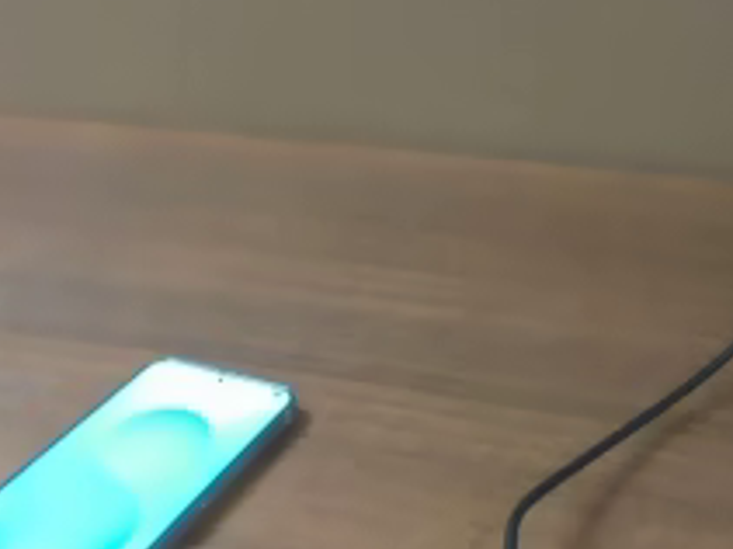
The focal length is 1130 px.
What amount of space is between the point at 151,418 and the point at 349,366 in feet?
0.271

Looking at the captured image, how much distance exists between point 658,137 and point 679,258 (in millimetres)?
108

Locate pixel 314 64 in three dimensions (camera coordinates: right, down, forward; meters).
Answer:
(-0.029, -0.124, 0.659)

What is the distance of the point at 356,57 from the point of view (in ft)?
2.127

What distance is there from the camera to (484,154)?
65.2cm

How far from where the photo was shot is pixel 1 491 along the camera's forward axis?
401mm

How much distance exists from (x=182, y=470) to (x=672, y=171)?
339mm

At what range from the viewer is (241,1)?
65.4cm

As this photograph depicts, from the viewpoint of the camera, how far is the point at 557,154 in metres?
0.639

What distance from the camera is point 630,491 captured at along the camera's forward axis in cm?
39.1

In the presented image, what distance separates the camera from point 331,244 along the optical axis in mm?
560

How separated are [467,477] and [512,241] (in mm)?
179

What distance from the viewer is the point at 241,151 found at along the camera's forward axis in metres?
0.668

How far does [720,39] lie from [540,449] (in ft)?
0.910

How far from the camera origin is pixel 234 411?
43.0 cm

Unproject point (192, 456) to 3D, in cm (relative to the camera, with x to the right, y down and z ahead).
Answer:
(-6.0, 6.3, 41.0)

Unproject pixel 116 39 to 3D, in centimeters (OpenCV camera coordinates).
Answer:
(-15.1, -14.4, 69.3)
